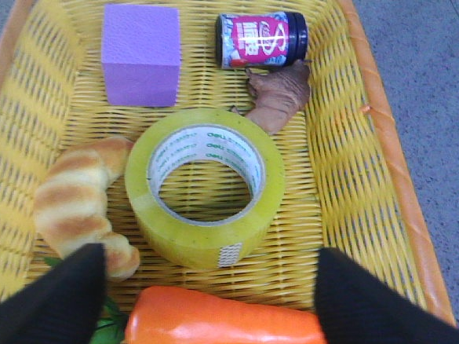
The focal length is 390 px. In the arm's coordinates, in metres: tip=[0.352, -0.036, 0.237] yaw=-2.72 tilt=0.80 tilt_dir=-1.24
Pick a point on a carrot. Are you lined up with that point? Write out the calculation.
Carrot: at (178, 325)
Spot straight below the gripper: (201, 324)
Error right in the picture ≈ -0.013 m
Error up in the picture ≈ -0.001 m
Picture right, in the arm's axes = (cos(yaw), sin(yaw)) = (cos(-2.72), sin(-2.72)) = (-0.912, -0.409)
Picture up, in the arm's axes = (-sin(yaw), cos(yaw)) = (0.409, -0.912)
Move = error right × picture right + error up × picture up = -0.013 × (-0.912, -0.409) + (-0.001) × (0.409, -0.912) = (0.011, 0.006) m
Goal = tip + move = (0.352, -0.036) + (0.011, 0.006) = (0.363, -0.030) m
Length of the move = √(0.011² + 0.006²) = 0.013 m
Lined up (within 0.02 m)? 0.013 < 0.02, so yes
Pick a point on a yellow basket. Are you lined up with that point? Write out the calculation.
Yellow basket: at (351, 199)
Spot straight below the gripper: (201, 324)
Error right in the picture ≈ 0.113 m
Error up in the picture ≈ 0.088 m
Picture right, in the arm's axes = (cos(yaw), sin(yaw)) = (cos(-2.72), sin(-2.72)) = (-0.912, -0.409)
Picture up, in the arm's axes = (-sin(yaw), cos(yaw)) = (0.409, -0.912)
Move = error right × picture right + error up × picture up = 0.113 × (-0.912, -0.409) + 0.088 × (0.409, -0.912) = (-0.067, -0.126) m
Goal = tip + move = (0.352, -0.036) + (-0.067, -0.126) = (0.285, -0.162) m
Length of the move = √((-0.067)² + (-0.126)²) = 0.143 m
Lined up (within 0.02 m)? 0.143 ≥ 0.02, so no
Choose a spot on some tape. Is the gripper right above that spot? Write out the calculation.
Tape: at (185, 137)
Spot straight below the gripper: (201, 324)
Error right in the picture ≈ -0.011 m
Error up in the picture ≈ 0.133 m
Picture right, in the arm's axes = (cos(yaw), sin(yaw)) = (cos(-2.72), sin(-2.72)) = (-0.912, -0.409)
Picture up, in the arm's axes = (-sin(yaw), cos(yaw)) = (0.409, -0.912)
Move = error right × picture right + error up × picture up = -0.011 × (-0.912, -0.409) + 0.133 × (0.409, -0.912) = (0.064, -0.117) m
Goal = tip + move = (0.352, -0.036) + (0.064, -0.117) = (0.416, -0.153) m
Length of the move = √(0.064² + (-0.117)²) = 0.133 m
Lined up (within 0.02 m)? 0.133 ≥ 0.02, so no
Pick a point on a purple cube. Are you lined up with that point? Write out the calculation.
Purple cube: at (141, 42)
Spot straight below the gripper: (201, 324)
Error right in the picture ≈ -0.047 m
Error up in the picture ≈ 0.207 m
Picture right, in the arm's axes = (cos(yaw), sin(yaw)) = (cos(-2.72), sin(-2.72)) = (-0.912, -0.409)
Picture up, in the arm's axes = (-sin(yaw), cos(yaw)) = (0.409, -0.912)
Move = error right × picture right + error up × picture up = -0.047 × (-0.912, -0.409) + 0.207 × (0.409, -0.912) = (0.128, -0.170) m
Goal = tip + move = (0.352, -0.036) + (0.128, -0.170) = (0.480, -0.206) m
Length of the move = √(0.128² + (-0.170)²) = 0.213 m
Lined up (within 0.02 m)? 0.213 ≥ 0.02, so no
